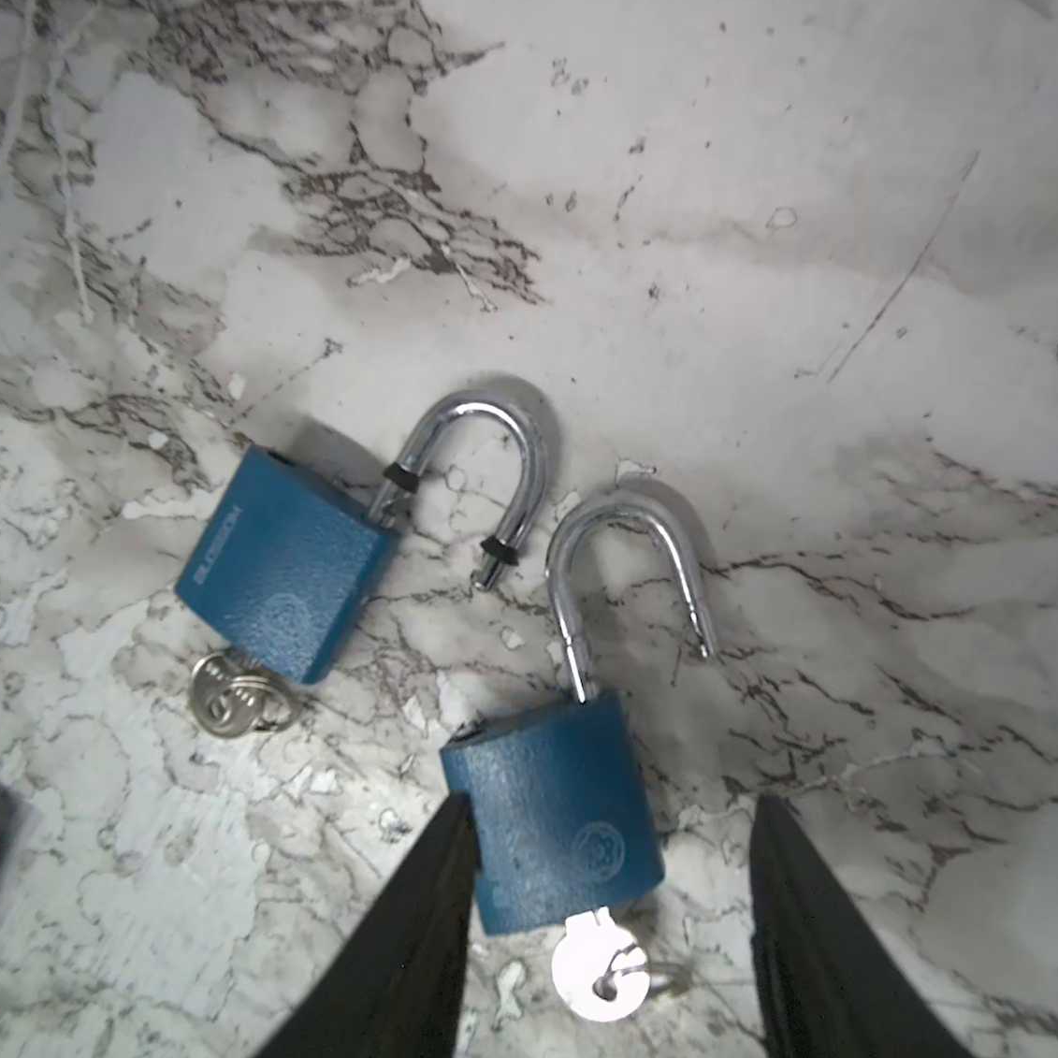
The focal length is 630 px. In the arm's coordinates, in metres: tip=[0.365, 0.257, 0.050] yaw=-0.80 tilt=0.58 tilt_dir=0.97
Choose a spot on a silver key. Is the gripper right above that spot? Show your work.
Silver key: pixel (598, 959)
Spot straight below the gripper: (629, 770)
Offset right in the image ≈ -0.007 m
Offset up in the image ≈ -0.036 m
Image right, in the arm's axes = (cos(yaw), sin(yaw)) = (cos(-0.80), sin(-0.80)) = (0.697, -0.717)
Image up, in the arm's axes = (-sin(yaw), cos(yaw)) = (0.717, 0.697)
Move = offset right * image right + offset up * image up = -0.007 * (0.697, -0.717) + (-0.036) * (0.717, 0.697) = (-0.031, -0.020) m
New position = tip + move = (0.365, 0.257) + (-0.031, -0.020) = (0.334, 0.237) m
Distance to move = sqrt((-0.031)^2 + (-0.020)^2) = 0.037 m
Lined up (within 0.02 m)? 0.037 >= 0.02, so no
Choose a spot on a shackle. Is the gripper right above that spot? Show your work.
Shackle: pixel (622, 507)
Spot straight below the gripper: (629, 770)
Offset right in the image ≈ -0.001 m
Offset up in the image ≈ 0.049 m
Image right, in the arm's axes = (cos(yaw), sin(yaw)) = (cos(-0.80), sin(-0.80)) = (0.697, -0.717)
Image up, in the arm's axes = (-sin(yaw), cos(yaw)) = (0.717, 0.697)
Move = offset right * image right + offset up * image up = -0.001 * (0.697, -0.717) + 0.049 * (0.717, 0.697) = (0.034, 0.035) m
New position = tip + move = (0.365, 0.257) + (0.034, 0.035) = (0.399, 0.292) m
Distance to move = sqrt(0.034^2 + 0.035^2) = 0.049 m
Lined up (within 0.02 m)? 0.049 >= 0.02, so no
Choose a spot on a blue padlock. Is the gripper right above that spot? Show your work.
Blue padlock: pixel (292, 554)
Spot straight below the gripper: (629, 770)
Offset right in the image ≈ -0.069 m
Offset up in the image ≈ 0.039 m
Image right, in the arm's axes = (cos(yaw), sin(yaw)) = (cos(-0.80), sin(-0.80)) = (0.697, -0.717)
Image up, in the arm's axes = (-sin(yaw), cos(yaw)) = (0.717, 0.697)
Move = offset right * image right + offset up * image up = -0.069 * (0.697, -0.717) + 0.039 * (0.717, 0.697) = (-0.020, 0.077) m
New position = tip + move = (0.365, 0.257) + (-0.020, 0.077) = (0.345, 0.334) m
Distance to move = sqrt((-0.020)^2 + 0.077^2) = 0.080 m
Lined up (within 0.02 m)? 0.080 >= 0.02, so no
